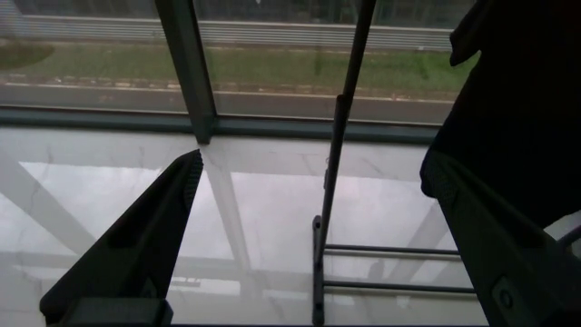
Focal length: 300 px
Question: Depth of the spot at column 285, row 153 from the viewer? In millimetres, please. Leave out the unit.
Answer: 1362

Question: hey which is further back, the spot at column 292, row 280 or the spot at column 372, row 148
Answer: spot at column 372, row 148

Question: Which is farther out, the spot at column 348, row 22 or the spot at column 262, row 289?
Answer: spot at column 348, row 22

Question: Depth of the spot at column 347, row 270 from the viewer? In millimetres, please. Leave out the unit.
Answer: 1037

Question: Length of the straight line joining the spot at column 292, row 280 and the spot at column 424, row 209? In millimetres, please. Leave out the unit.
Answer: 586

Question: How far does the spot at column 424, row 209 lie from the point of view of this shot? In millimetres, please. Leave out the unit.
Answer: 1164

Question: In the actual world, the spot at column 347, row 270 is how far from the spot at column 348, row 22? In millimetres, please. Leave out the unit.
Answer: 934

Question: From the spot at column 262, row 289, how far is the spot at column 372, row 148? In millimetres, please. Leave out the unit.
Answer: 783

